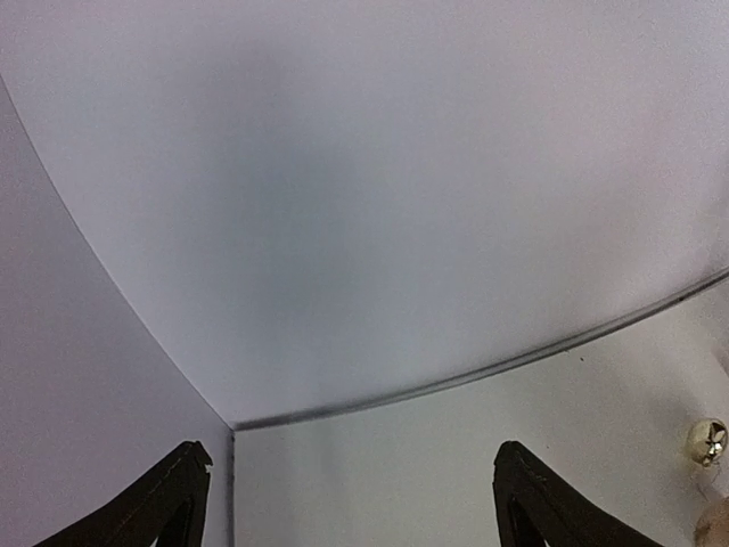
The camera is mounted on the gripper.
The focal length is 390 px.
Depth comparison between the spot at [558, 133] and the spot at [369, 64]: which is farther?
spot at [558, 133]
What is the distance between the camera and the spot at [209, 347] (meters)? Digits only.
0.394
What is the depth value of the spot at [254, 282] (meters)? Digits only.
0.351
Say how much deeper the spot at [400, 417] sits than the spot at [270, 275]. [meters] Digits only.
0.114
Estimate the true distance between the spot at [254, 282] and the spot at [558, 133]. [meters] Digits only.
0.313
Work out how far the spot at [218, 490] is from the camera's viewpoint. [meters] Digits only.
0.401
